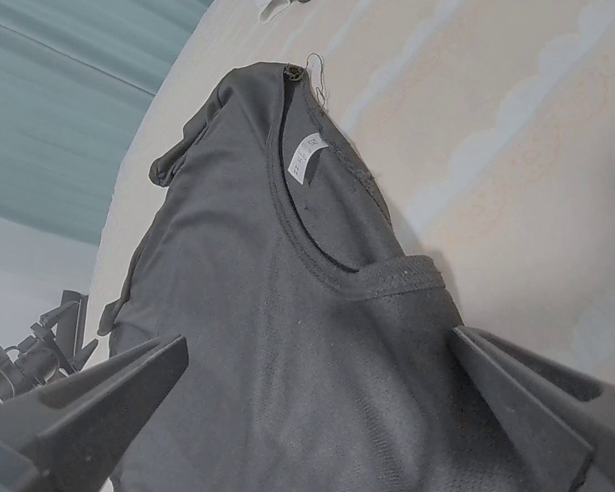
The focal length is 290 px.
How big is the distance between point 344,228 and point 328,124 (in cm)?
7.0

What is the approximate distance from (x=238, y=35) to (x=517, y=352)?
1.666 feet

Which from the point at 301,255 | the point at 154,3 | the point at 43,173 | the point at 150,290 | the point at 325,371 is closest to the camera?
the point at 325,371

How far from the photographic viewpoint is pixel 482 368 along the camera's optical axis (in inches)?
2.94

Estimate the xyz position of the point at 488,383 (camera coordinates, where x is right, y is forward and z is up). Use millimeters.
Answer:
(51, 72, -41)

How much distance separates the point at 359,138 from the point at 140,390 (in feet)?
0.483

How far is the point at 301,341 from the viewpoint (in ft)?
0.480

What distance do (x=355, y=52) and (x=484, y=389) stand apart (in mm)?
196

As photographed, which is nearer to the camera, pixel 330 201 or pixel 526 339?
pixel 526 339

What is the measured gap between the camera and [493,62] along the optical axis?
3.80 inches

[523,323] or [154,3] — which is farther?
[154,3]

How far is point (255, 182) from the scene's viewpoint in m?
0.213

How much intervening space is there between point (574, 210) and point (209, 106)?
35.8 cm

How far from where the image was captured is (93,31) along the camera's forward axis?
1.010m

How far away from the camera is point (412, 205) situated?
119 mm

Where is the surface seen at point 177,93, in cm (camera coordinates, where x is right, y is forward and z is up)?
(-33.4, 62.8, 37.3)

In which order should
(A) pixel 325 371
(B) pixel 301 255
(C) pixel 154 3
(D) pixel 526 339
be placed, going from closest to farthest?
(D) pixel 526 339
(A) pixel 325 371
(B) pixel 301 255
(C) pixel 154 3

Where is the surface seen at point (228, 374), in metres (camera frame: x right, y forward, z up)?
(-0.053, 0.188, -0.087)

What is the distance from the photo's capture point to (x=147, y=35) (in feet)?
3.708

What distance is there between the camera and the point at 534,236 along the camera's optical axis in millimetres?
81

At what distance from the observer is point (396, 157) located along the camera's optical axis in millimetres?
129

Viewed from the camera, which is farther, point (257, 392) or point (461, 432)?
point (257, 392)

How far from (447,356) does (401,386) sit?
0.065ft
